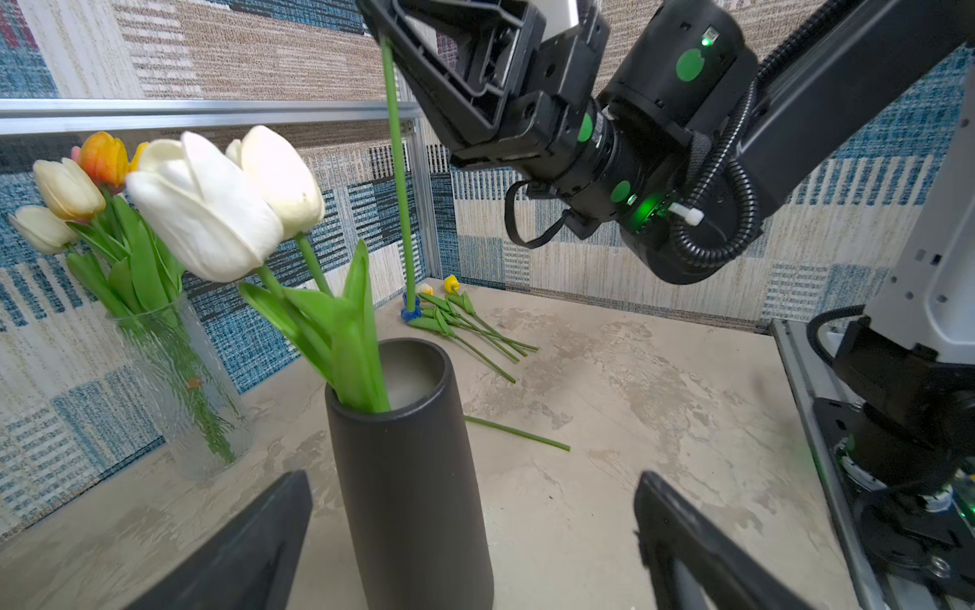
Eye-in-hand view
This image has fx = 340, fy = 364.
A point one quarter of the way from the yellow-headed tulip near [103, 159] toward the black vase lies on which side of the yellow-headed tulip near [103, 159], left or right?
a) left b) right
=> b)
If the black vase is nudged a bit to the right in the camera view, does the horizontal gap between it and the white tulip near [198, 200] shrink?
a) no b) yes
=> a)
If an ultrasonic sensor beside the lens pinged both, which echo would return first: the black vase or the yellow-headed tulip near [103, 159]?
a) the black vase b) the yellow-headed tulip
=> a)
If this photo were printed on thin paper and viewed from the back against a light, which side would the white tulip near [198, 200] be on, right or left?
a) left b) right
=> b)
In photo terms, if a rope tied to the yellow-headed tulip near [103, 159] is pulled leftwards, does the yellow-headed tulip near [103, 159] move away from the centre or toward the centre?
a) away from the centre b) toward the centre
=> a)
